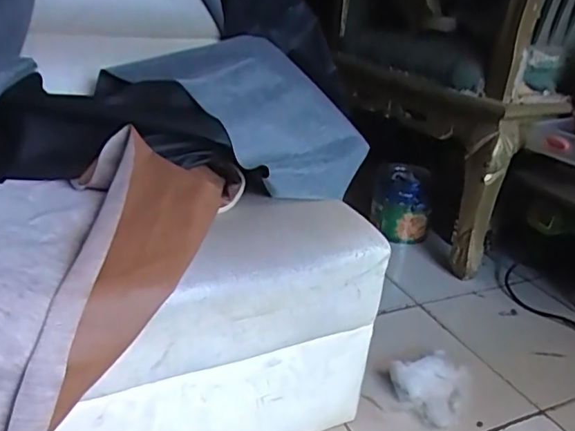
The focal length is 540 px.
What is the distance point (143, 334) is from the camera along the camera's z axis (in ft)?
1.730

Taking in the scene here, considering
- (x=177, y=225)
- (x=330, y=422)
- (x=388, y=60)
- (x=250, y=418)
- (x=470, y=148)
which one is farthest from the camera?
(x=388, y=60)

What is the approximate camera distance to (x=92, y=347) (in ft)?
1.676

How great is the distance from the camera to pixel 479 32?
1.210 m

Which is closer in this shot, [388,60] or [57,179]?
[57,179]

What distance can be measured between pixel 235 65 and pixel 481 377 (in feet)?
2.048

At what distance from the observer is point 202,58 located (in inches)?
30.10

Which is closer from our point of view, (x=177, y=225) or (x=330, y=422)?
(x=177, y=225)

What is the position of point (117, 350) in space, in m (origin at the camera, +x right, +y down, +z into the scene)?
(-0.163, 0.129, 0.520)

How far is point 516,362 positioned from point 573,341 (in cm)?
13.9

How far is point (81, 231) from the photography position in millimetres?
562

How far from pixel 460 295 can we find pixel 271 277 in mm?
642

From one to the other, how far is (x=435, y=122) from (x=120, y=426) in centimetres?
92.1

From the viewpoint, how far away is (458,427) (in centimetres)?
77.9

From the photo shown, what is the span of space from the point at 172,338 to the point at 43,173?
0.294 metres

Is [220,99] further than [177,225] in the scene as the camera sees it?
Yes

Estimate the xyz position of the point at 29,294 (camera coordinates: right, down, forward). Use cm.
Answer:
(-23.4, 7.2, 49.2)

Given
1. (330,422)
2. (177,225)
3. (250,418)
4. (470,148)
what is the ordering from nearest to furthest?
1. (177,225)
2. (250,418)
3. (330,422)
4. (470,148)

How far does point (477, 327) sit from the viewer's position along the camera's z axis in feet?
3.363

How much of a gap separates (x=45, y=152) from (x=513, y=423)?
75.2 cm

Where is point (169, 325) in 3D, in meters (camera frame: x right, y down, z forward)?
(-0.117, 0.109, 0.539)

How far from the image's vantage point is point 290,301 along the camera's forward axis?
2.000 ft

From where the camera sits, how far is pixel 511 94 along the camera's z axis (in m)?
1.075
